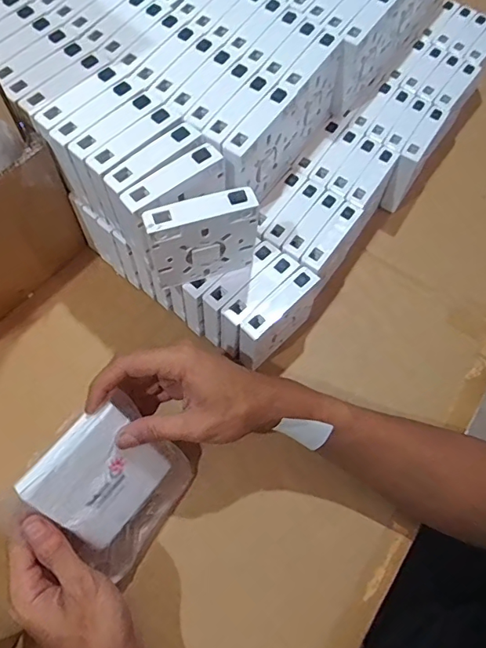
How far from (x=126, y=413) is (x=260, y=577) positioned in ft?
0.606

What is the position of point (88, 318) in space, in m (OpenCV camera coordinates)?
(-0.161, -0.006, 0.502)

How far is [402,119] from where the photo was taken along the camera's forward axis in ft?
1.714

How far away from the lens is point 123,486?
374 mm

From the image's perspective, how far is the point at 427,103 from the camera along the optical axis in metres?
0.537

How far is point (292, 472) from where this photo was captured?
450 mm

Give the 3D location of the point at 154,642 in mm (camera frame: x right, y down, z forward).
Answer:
(-73, 259, 391)

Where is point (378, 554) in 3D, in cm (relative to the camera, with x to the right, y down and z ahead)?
(11.8, 20.1, 41.9)

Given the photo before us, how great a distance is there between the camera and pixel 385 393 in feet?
1.586

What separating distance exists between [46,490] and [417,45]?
616 millimetres

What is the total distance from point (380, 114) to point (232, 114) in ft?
0.700

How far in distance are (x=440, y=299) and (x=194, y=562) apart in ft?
1.214

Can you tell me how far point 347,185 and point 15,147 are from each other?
30.6 cm

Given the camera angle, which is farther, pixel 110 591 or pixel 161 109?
pixel 161 109

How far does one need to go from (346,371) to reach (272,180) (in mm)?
206

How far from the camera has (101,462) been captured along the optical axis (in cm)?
35.7

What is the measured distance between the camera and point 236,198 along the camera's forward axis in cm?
36.0

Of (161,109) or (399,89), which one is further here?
(399,89)

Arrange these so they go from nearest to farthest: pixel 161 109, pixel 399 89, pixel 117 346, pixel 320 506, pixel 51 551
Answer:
pixel 51 551 < pixel 161 109 < pixel 320 506 < pixel 117 346 < pixel 399 89

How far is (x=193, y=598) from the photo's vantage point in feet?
1.319

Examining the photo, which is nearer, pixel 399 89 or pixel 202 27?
pixel 202 27

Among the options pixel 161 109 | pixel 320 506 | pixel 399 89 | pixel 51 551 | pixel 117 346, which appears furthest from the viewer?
pixel 399 89

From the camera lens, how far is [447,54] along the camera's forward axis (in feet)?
1.878
